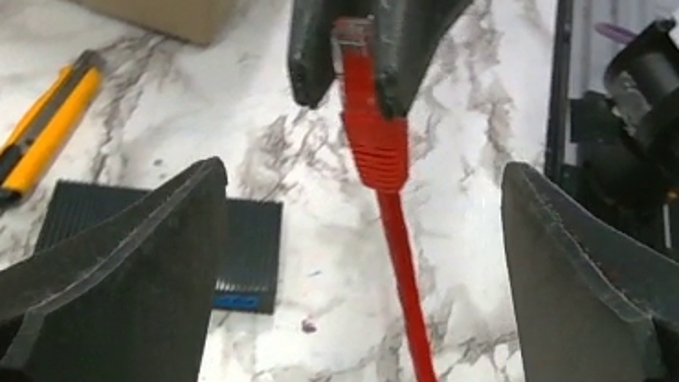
fingertip-to-yellow-and-black tool handle at (8, 179) distance	378 millimetres
